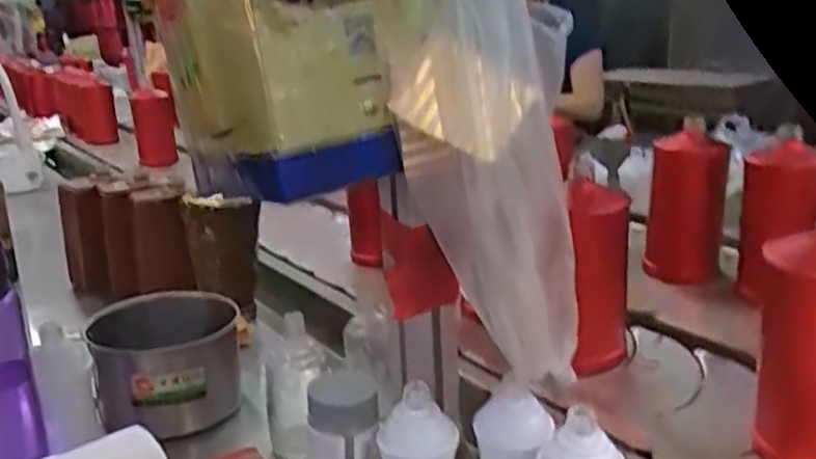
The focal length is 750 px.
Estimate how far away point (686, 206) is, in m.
0.849
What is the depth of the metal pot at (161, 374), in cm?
71.6
